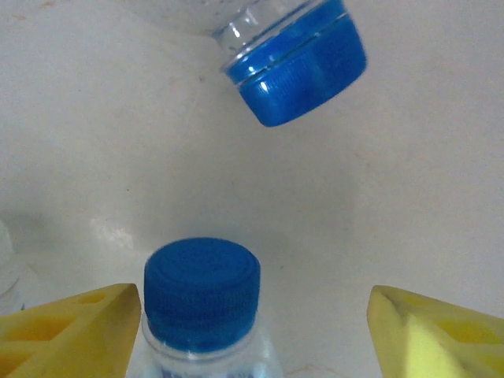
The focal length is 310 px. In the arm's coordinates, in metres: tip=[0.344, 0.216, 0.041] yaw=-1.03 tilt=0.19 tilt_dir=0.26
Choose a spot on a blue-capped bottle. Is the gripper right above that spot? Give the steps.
Blue-capped bottle: at (201, 287)
Spot straight below the gripper: (254, 299)
Gap right in the picture ≈ -0.015 m
Gap up in the picture ≈ 0.008 m
Picture right, in the arm's axes = (cos(yaw), sin(yaw)) = (cos(-1.03), sin(-1.03)) = (0.515, -0.857)
Picture up, in the arm's axes = (-sin(yaw), cos(yaw)) = (0.857, 0.515)
Move = gap right × picture right + gap up × picture up = -0.015 × (0.515, -0.857) + 0.008 × (0.857, 0.515) = (-0.001, 0.017) m
Target = tip + move = (0.344, 0.216) + (-0.001, 0.017) = (0.343, 0.233) m
Distance to move = √((-0.001)² + 0.017²) = 0.017 m
Lined up (within 0.02 m)? 0.017 < 0.02, so yes
